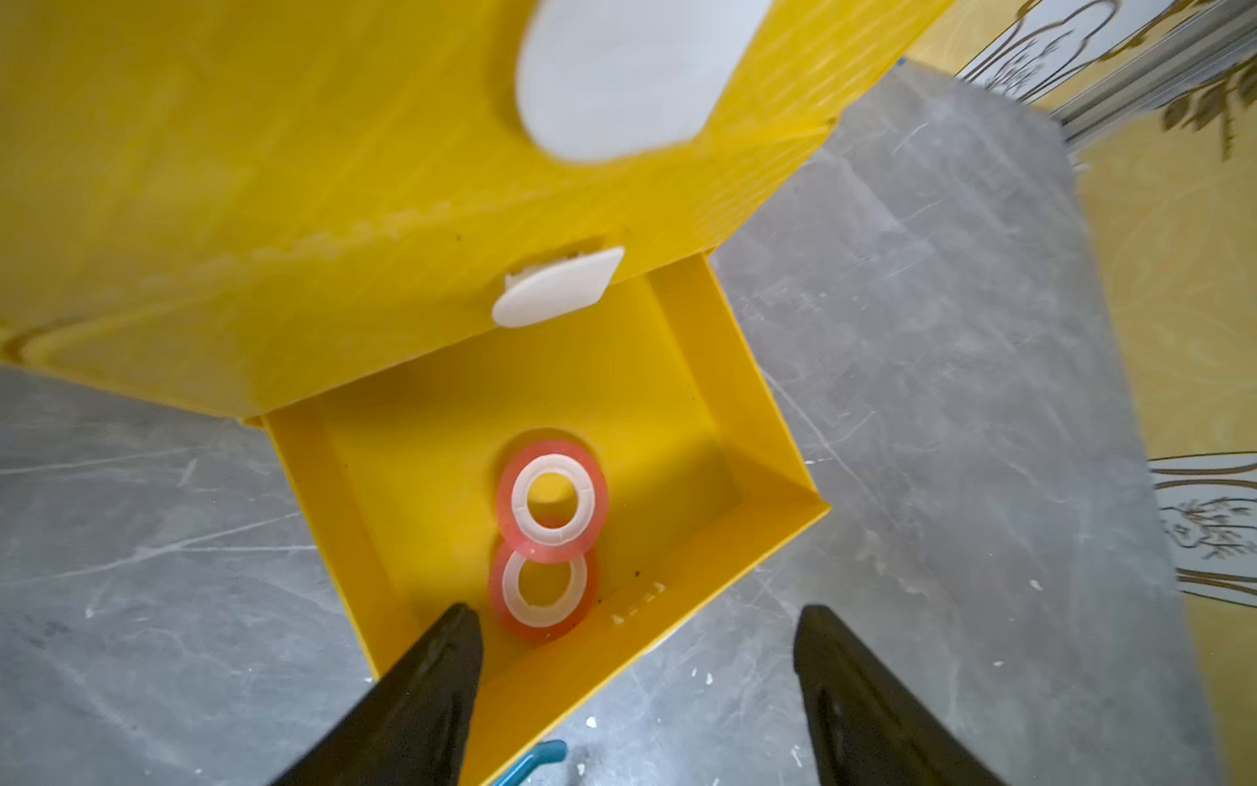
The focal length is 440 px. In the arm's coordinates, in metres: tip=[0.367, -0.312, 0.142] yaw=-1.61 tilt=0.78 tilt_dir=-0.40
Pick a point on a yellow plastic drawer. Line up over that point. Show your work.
Yellow plastic drawer: at (639, 374)
Going straight down, the gripper lands at: (547, 559)
Offset right in the picture ≈ 0.051 m
Offset up in the picture ≈ 0.091 m
Picture right, in the arm's axes = (cos(yaw), sin(yaw)) = (cos(-1.61), sin(-1.61)) = (-0.039, -0.999)
Picture up, in the arm's axes = (-sin(yaw), cos(yaw)) = (0.999, -0.039)
Move = offset right × picture right + offset up × picture up = 0.051 × (-0.039, -0.999) + 0.091 × (0.999, -0.039) = (0.089, -0.054) m
Target = tip + move = (0.367, -0.312) + (0.089, -0.054) = (0.456, -0.366) m
Distance to move = √(0.089² + (-0.054)²) = 0.104 m
Lined up before moving (within 0.02 m)? 0.104 ≥ 0.02, so no
